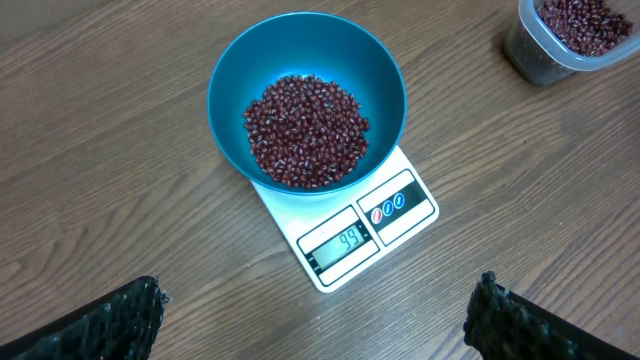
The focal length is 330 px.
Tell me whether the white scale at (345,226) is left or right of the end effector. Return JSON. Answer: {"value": "right"}
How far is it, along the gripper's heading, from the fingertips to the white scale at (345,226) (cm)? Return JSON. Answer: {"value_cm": 20.4}
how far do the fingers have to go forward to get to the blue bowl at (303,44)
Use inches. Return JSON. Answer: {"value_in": 10.8}
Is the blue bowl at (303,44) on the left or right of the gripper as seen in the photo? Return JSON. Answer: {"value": "left"}
